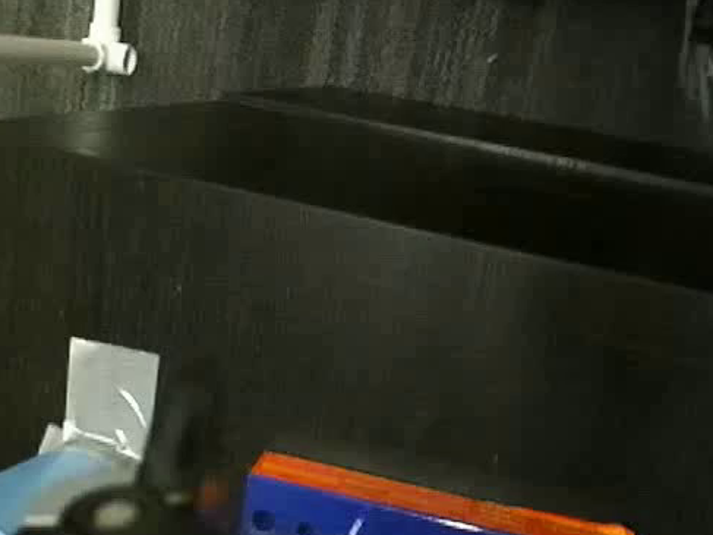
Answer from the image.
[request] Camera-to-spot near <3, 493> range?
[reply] ~459 mm
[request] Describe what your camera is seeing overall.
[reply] A large, dark, smooth surface with a long straight edge fills most of the view, with a streaky dark grey background behind it. Along the bottom there is a blue object with an orange top edge, and at the lower left some blurry dark parts near a pale, shiny flap and something light blue. Part of a pipe with a fitting shows in the upper left corner.
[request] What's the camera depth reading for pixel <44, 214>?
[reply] ~534 mm
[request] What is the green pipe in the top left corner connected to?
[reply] The pipe there is white and grey, not green; it joins a white fitting.
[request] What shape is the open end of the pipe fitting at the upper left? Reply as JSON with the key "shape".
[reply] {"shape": "round"}
